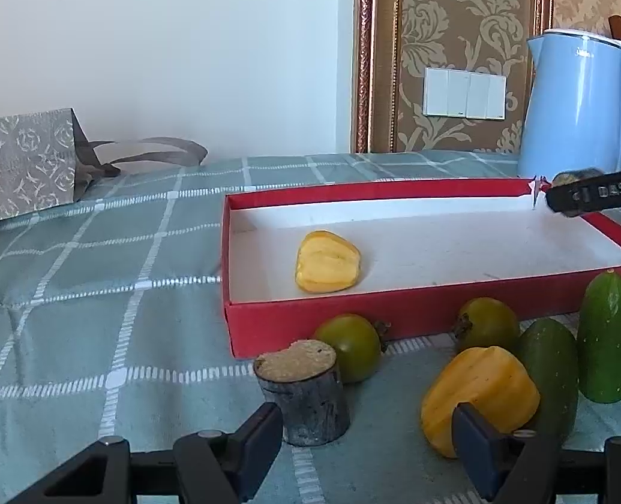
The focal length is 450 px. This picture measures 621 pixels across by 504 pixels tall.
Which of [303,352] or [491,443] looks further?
[303,352]

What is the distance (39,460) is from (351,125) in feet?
2.316

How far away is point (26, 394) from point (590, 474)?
260 mm

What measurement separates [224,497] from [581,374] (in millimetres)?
197

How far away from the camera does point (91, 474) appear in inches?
3.17

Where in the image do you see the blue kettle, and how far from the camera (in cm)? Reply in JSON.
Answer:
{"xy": [582, 103], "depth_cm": 50.4}

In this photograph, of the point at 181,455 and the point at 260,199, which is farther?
the point at 260,199

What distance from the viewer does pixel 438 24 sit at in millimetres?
724

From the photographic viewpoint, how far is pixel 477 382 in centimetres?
16.2

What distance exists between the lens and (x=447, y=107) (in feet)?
2.585

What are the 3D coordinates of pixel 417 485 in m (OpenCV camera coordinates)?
(0.041, 0.092, 0.156)

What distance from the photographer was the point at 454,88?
77.5 cm

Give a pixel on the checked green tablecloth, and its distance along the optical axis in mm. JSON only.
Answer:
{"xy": [43, 325], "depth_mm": 268}

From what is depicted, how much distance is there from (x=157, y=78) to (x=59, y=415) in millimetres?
707

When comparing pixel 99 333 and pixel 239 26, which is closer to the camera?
pixel 99 333

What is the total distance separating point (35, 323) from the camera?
0.270 metres

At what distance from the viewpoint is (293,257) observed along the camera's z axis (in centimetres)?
34.3

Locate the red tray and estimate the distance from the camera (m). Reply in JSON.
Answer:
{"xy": [312, 318], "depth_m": 0.228}

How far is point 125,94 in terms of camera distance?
75.1 cm

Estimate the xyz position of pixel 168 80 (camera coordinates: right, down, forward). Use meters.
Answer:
(-0.267, -0.319, 0.760)
